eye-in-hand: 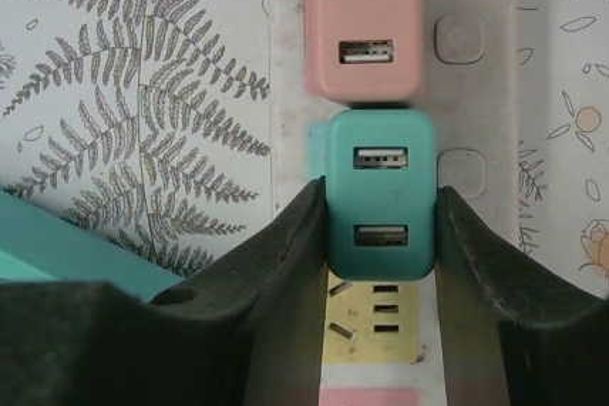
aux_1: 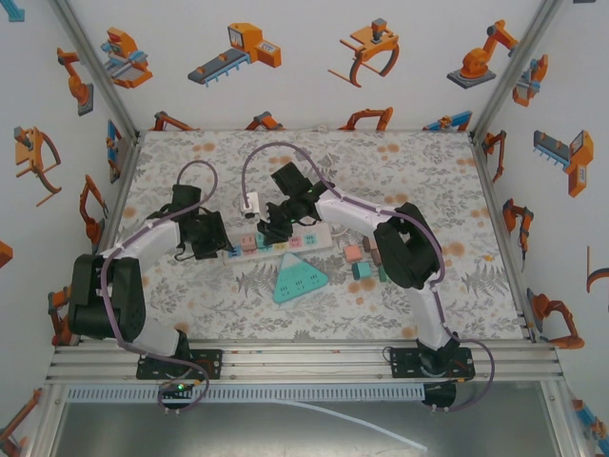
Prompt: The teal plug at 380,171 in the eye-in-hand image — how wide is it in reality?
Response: 1.0 inches

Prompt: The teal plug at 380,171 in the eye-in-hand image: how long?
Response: 1.6 inches

